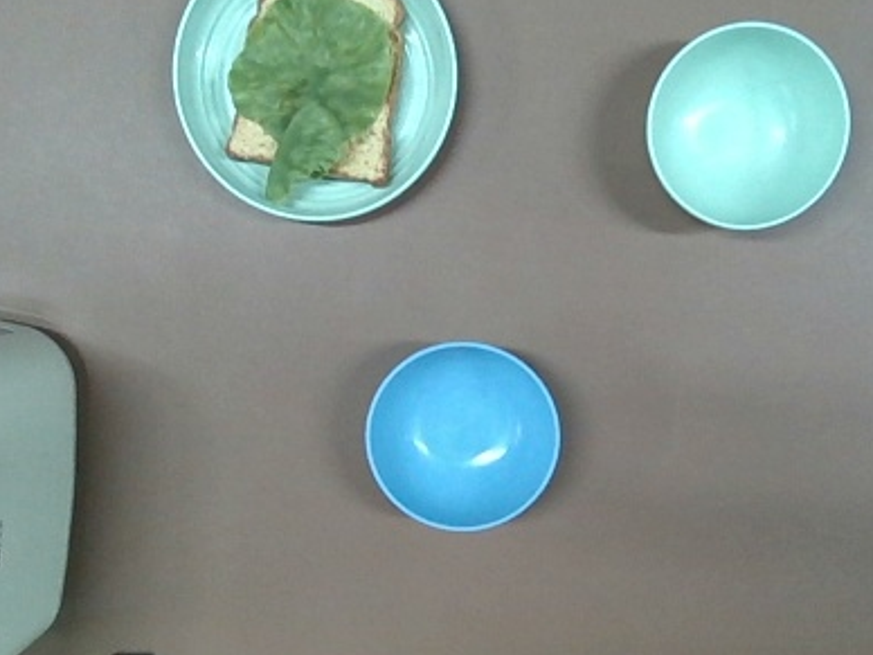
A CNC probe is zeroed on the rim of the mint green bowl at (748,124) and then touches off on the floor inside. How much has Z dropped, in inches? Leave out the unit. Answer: 1.7
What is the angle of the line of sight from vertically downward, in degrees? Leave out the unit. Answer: 5
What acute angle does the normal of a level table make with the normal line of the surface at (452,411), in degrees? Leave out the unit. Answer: 2
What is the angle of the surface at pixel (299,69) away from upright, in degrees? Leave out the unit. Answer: 86
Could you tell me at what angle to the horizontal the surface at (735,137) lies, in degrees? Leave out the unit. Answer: 3
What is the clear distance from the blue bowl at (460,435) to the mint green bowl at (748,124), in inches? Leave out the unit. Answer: 6.1
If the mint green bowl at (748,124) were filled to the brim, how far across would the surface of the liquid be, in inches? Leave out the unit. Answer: 4.9
